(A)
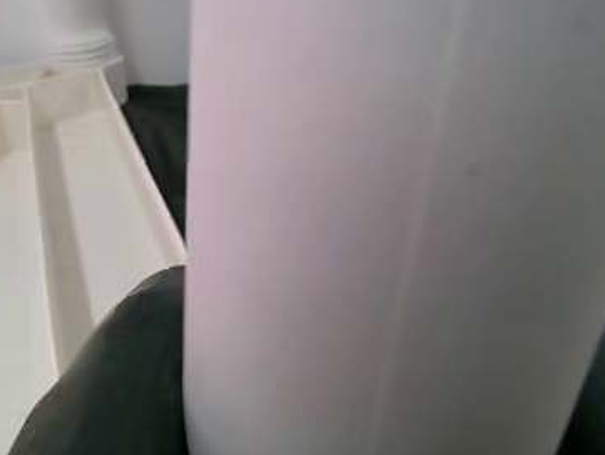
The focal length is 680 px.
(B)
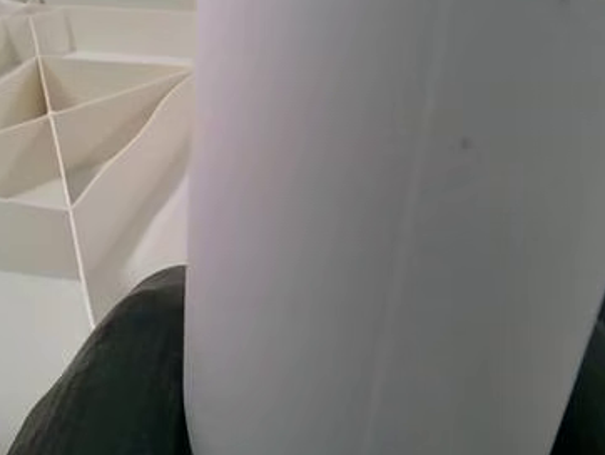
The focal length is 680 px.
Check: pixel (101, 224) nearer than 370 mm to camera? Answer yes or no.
Yes.

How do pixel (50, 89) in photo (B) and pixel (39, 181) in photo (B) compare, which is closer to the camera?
Pixel (39, 181) in photo (B).

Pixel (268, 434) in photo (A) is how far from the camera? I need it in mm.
55 mm.

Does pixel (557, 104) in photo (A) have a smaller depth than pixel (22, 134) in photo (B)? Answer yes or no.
Yes.

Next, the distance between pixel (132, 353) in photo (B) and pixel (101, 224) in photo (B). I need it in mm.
226 mm.

